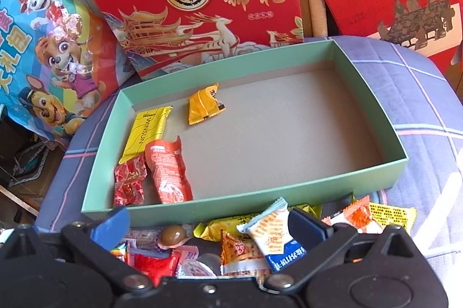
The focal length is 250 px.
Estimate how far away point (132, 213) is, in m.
0.264
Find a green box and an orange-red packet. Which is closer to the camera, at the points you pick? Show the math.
Green box: at (291, 65), depth: about 37.3 cm
Orange-red packet: at (164, 157), depth: about 33.3 cm
Compare the depths: 33.3 < 37.3
Answer: orange-red packet
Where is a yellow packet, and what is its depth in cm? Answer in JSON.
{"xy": [149, 123], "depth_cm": 38.6}
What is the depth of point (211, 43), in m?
0.388
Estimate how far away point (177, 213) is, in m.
0.258
